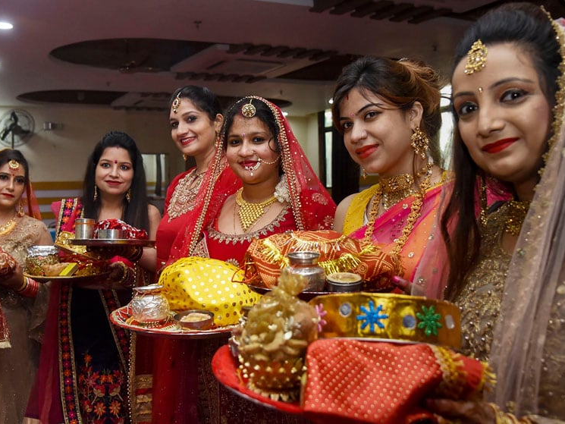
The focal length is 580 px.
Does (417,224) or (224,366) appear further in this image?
(417,224)

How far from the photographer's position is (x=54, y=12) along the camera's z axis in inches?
234

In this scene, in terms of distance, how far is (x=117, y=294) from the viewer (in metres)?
3.35

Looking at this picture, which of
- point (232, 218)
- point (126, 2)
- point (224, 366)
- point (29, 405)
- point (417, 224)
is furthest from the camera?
point (126, 2)

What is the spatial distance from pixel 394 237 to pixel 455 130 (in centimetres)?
61

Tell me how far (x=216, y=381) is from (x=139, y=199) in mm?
1450

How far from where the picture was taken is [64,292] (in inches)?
130

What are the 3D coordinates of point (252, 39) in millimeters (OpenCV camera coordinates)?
(-365, -2128, 7205)

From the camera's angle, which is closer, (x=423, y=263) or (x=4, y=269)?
(x=423, y=263)

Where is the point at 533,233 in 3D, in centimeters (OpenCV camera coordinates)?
(52, 5, 121)

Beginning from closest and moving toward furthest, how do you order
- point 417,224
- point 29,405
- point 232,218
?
point 417,224, point 232,218, point 29,405

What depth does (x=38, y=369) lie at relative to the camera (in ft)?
11.2

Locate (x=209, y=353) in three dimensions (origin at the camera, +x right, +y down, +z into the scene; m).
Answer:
(-0.30, 0.59, 2.44)

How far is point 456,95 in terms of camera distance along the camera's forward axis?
1314 mm

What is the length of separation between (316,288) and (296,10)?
509 cm

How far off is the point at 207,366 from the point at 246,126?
1.03 metres

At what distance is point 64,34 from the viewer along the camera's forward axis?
22.2 ft

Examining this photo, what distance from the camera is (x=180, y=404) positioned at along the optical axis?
2485 mm

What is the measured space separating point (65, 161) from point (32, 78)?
9.44 ft

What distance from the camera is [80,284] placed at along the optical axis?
3199mm

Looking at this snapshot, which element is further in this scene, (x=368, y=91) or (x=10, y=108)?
(x=10, y=108)

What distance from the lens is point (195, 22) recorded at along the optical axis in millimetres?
6404

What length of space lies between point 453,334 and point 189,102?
8.31ft
